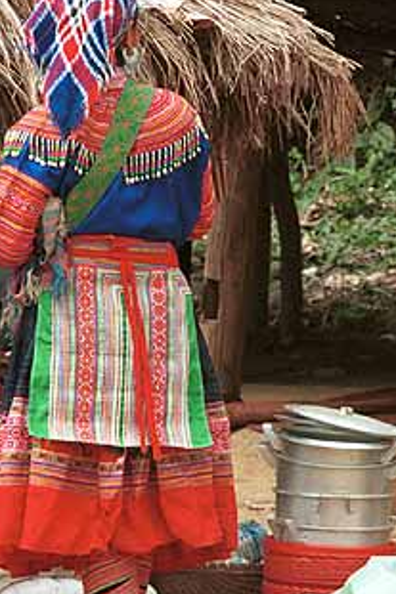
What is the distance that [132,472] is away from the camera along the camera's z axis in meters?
4.77

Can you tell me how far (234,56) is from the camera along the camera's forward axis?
5.75m

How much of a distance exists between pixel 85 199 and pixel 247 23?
139 centimetres

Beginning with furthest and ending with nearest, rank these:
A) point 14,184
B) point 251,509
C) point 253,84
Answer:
point 251,509
point 253,84
point 14,184

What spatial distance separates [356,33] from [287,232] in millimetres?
1432

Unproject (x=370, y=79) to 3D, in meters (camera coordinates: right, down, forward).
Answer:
(1.13, -1.43, 12.94)

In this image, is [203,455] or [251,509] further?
[251,509]

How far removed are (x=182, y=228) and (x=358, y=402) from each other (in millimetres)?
4366

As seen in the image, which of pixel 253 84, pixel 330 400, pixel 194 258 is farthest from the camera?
pixel 194 258

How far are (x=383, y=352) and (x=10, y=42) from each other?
261 inches

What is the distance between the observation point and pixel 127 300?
4.75 metres

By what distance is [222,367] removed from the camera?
29.9ft

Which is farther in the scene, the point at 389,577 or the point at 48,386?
the point at 48,386

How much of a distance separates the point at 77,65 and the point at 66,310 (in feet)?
1.97

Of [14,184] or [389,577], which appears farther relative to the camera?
[14,184]

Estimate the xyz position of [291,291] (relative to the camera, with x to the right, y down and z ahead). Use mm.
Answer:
(577, -36, 12190)

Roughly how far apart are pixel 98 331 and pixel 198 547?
582 mm

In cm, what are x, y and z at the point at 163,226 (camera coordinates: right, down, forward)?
(-8, -17, 476)

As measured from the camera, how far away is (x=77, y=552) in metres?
4.71

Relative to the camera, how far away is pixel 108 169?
4.67 meters

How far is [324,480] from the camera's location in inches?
214

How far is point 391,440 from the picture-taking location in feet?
17.9

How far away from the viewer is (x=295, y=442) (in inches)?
215
